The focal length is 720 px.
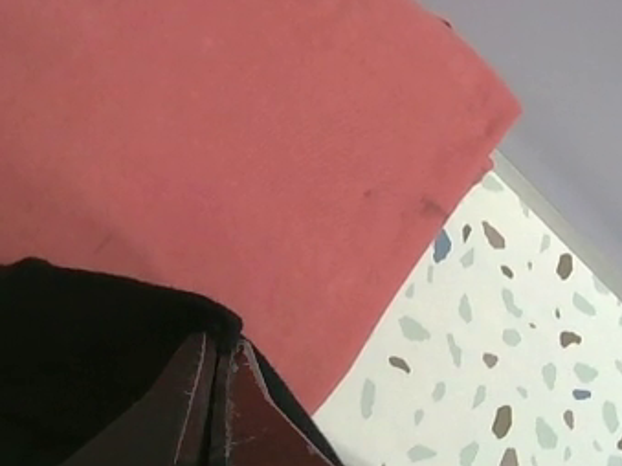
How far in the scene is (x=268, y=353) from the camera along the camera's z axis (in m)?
0.235

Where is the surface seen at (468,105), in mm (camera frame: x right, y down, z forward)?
(64, -52, 297)

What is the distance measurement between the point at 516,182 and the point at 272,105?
0.258 meters

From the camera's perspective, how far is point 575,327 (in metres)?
0.457

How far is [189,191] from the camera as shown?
23.1 cm

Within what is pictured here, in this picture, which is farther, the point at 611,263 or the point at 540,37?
the point at 611,263

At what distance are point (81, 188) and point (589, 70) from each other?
318mm

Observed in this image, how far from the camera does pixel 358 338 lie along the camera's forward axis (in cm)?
25.4

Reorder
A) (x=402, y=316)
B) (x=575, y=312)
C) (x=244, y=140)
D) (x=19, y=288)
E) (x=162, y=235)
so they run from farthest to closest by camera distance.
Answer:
(x=575, y=312)
(x=402, y=316)
(x=244, y=140)
(x=162, y=235)
(x=19, y=288)

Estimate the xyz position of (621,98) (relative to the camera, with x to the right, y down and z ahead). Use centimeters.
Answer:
(17.7, -7.8, 42.4)

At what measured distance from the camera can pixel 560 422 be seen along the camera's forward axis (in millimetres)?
427

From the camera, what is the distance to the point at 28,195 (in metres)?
0.205

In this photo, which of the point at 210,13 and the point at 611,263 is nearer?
the point at 210,13

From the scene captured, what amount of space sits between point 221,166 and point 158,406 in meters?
0.146

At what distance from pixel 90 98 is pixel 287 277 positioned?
0.087m

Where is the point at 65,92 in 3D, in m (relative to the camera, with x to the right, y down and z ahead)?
(-0.077, -0.044, 0.217)

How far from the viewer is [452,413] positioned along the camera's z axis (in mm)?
387

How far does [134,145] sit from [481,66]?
15.6cm

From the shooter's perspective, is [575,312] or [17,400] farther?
[575,312]

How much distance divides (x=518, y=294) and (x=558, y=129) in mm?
108

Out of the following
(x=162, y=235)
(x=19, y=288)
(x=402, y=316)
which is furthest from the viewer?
(x=402, y=316)

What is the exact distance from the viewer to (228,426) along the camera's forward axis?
9.5cm

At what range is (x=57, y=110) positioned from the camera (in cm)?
21.5
